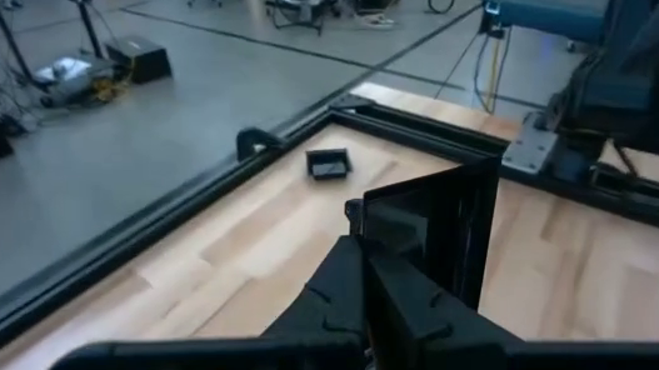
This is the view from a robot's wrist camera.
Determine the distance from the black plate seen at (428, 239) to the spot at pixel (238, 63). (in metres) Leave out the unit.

3.38

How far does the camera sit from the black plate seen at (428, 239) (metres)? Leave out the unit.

0.13

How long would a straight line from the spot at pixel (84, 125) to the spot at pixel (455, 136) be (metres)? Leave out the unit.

2.57

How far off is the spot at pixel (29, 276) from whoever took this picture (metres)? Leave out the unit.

1.55

